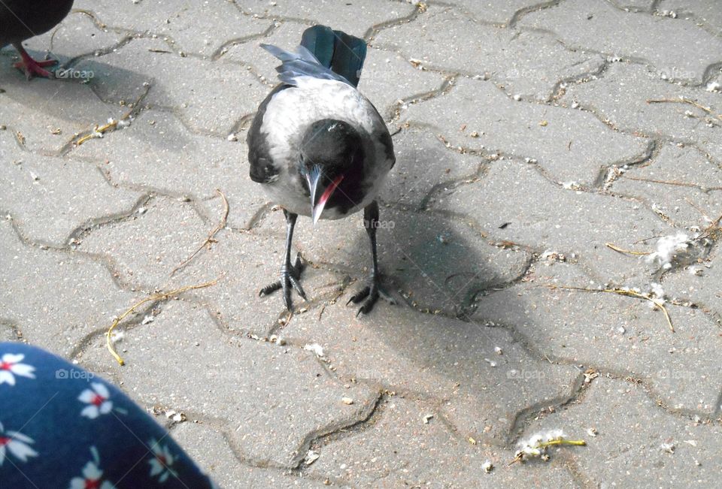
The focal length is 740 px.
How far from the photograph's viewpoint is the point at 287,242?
10.8 feet

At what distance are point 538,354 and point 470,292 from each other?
1.38ft

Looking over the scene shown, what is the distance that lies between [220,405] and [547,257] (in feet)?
5.17

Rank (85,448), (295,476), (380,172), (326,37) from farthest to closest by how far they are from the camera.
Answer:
1. (326,37)
2. (380,172)
3. (295,476)
4. (85,448)

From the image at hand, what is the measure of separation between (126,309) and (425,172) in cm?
160

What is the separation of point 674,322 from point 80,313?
2.48 metres

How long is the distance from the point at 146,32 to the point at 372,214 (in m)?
2.40

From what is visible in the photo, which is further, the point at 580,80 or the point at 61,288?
the point at 580,80

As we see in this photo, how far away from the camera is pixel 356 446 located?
103 inches

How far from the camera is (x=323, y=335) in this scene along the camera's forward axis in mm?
3047

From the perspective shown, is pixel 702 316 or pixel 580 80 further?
pixel 580 80

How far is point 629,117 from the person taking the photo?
3.99 meters

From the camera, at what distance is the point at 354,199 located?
115 inches

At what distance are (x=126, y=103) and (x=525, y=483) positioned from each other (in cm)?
304

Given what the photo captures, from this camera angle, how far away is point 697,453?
2.56 metres

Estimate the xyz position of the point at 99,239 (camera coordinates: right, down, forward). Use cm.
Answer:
(-123, -2, 346)

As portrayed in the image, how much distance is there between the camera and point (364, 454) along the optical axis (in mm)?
2592

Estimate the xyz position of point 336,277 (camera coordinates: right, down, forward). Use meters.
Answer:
(-0.11, 0.15, 3.33)

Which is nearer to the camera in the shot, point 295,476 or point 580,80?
point 295,476

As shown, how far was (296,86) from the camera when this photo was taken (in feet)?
10.9

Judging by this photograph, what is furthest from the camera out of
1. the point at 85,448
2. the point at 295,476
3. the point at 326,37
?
the point at 326,37

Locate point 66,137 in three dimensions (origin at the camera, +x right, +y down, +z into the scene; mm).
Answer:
(-1604, -586, 4023)

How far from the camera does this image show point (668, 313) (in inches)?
120
